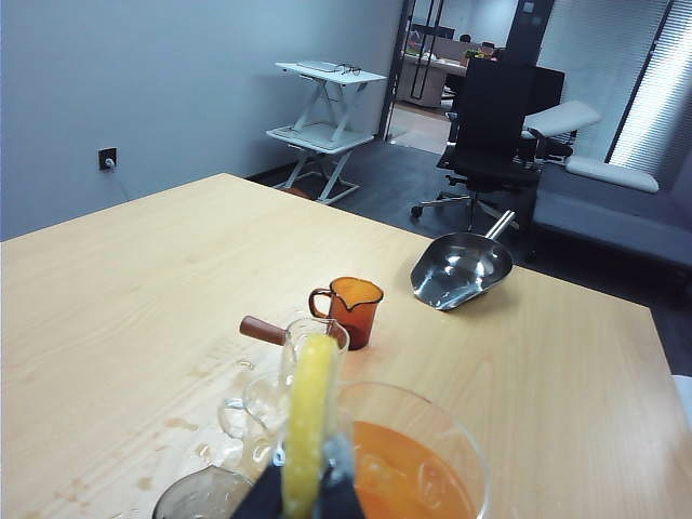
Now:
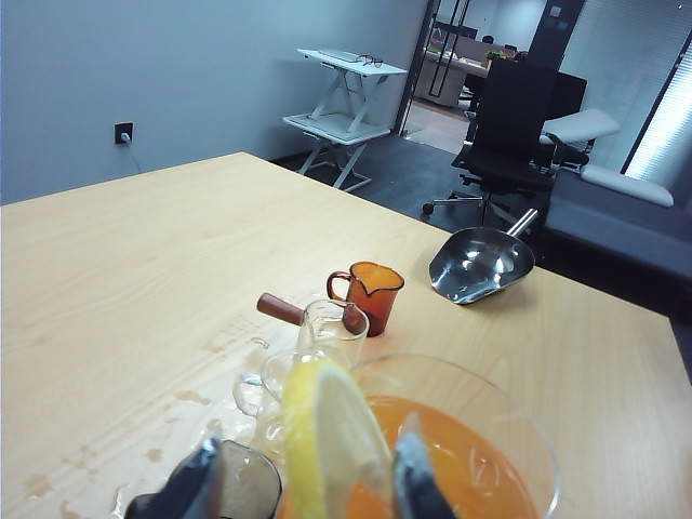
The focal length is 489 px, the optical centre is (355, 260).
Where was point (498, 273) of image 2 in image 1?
[480, 276]
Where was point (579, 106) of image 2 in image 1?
[558, 99]
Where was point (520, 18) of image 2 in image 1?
[495, 16]
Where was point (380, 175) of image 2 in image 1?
[367, 181]
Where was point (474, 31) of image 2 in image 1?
[451, 31]
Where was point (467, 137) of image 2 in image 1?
[450, 138]
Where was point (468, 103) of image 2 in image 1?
[451, 102]
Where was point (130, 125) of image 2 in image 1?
[113, 151]
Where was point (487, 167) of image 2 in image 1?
[471, 166]
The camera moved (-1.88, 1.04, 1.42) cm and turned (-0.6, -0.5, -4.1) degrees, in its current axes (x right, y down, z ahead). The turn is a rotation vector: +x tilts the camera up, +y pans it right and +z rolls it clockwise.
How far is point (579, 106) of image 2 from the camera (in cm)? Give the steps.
In image 1: (558, 99)
Lens distortion: small
With the camera's turn undone = (558, 99) rotated by (0.6, 0.5, 4.1) degrees = (575, 108)
Shift in x = 575 - 579 = -4 px, too small to triangulate
Estimated depth ≈ 375.4 cm
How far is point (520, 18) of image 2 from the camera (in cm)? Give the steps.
In image 1: (495, 16)
Lens distortion: small
With the camera's turn undone = (495, 16) rotated by (0.6, 0.5, 4.1) degrees = (518, 20)
Shift in x = 518 - 520 = -2 px, too small to triangulate
Estimated depth ≈ 475.2 cm
